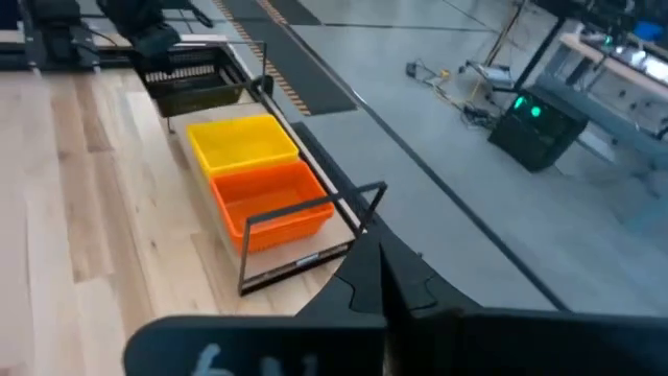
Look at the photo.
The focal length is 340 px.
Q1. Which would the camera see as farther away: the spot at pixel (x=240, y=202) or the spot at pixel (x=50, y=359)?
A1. spot at pixel (x=240, y=202)

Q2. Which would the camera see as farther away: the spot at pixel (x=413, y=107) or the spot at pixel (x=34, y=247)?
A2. spot at pixel (x=413, y=107)

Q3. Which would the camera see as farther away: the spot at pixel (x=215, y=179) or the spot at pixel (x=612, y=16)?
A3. spot at pixel (x=612, y=16)

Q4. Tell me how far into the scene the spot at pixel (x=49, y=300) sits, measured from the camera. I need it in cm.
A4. 42.9

